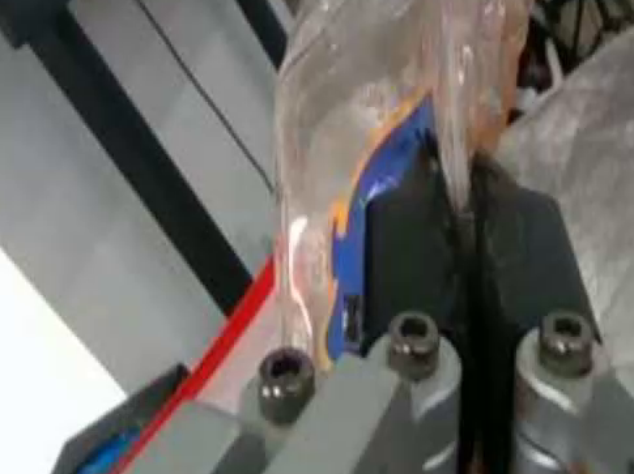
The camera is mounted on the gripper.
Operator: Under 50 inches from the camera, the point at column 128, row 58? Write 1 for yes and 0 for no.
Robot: 1
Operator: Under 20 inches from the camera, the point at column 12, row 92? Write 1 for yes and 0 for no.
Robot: 0
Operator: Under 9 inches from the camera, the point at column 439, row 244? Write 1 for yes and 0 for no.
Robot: 1
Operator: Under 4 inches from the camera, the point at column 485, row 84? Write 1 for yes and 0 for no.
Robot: 0
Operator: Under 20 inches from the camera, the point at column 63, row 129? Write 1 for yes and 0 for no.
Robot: 0
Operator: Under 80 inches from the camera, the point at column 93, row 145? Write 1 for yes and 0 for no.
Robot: 1
